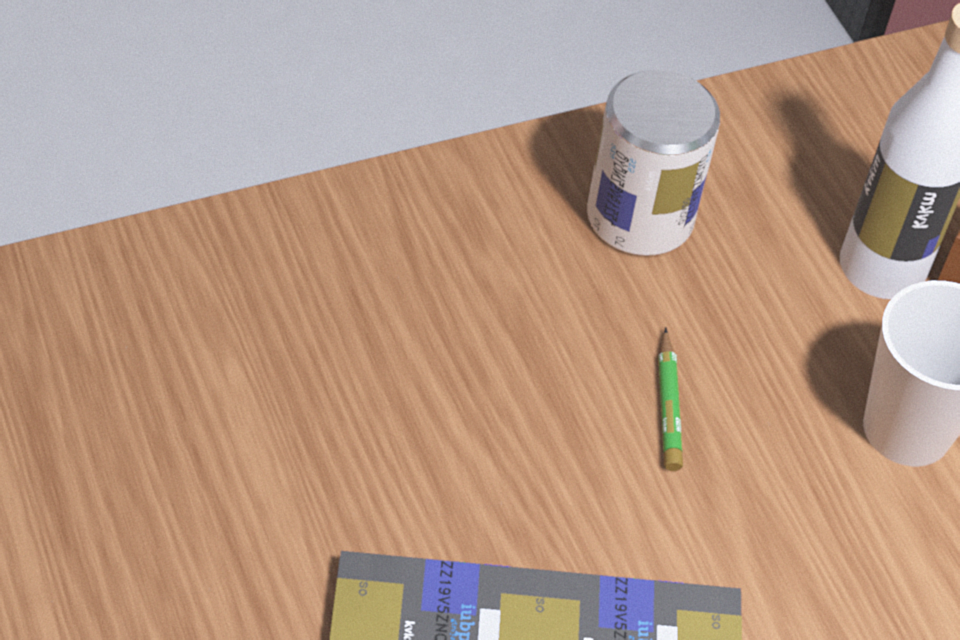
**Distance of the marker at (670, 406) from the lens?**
123cm

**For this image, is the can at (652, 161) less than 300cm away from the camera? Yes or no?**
Yes

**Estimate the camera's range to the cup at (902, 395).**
117cm

